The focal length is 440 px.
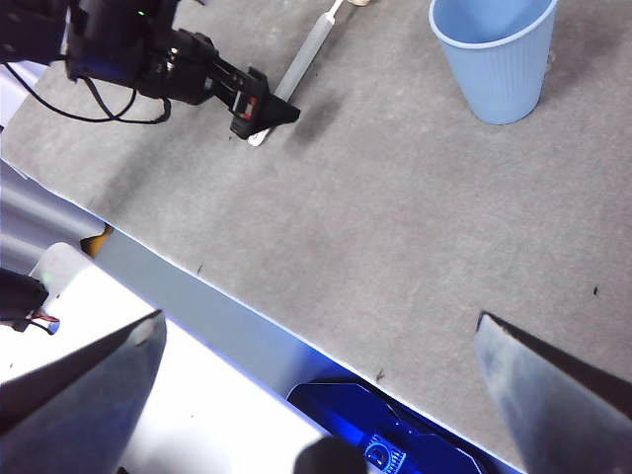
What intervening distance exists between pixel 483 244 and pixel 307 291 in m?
0.152

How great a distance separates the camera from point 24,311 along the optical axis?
502mm

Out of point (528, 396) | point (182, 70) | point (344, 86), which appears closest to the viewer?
point (528, 396)

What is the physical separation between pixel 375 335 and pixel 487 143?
185 millimetres

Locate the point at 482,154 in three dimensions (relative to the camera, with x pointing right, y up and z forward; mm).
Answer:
(133, 68, 374)

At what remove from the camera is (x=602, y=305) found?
11.71 inches

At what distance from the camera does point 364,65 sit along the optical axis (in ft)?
1.534

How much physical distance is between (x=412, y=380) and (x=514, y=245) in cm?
12.7

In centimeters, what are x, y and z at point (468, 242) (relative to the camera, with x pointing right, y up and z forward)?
(11.4, -0.5, 35.1)

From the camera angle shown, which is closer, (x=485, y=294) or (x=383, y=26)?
(x=485, y=294)

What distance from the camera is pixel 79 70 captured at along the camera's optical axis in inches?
13.29

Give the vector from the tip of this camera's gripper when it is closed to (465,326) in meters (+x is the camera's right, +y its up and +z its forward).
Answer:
(0.104, -0.041, 0.195)

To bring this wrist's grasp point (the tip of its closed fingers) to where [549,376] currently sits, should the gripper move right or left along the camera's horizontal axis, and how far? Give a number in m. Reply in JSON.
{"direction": "right", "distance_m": 0.049}

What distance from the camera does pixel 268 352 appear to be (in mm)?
1295

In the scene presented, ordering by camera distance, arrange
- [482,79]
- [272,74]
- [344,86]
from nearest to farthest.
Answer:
[482,79] < [344,86] < [272,74]

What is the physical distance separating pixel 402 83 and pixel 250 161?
17.7 cm

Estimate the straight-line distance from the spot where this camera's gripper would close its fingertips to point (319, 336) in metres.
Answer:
0.246

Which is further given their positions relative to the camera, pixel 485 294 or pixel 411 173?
pixel 411 173

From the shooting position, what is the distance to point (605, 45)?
36.4 centimetres

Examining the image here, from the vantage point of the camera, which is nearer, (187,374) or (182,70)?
(182,70)

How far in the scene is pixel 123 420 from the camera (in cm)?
10.4

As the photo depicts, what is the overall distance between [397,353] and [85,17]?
0.334 m

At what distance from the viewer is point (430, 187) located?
0.383m

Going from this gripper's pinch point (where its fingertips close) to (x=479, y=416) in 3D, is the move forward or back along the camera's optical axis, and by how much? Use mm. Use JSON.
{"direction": "forward", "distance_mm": 169}

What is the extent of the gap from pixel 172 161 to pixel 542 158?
401 mm

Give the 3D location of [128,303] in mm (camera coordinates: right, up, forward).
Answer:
(-209, -73, 478)

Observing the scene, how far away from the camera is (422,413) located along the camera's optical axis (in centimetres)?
31.9
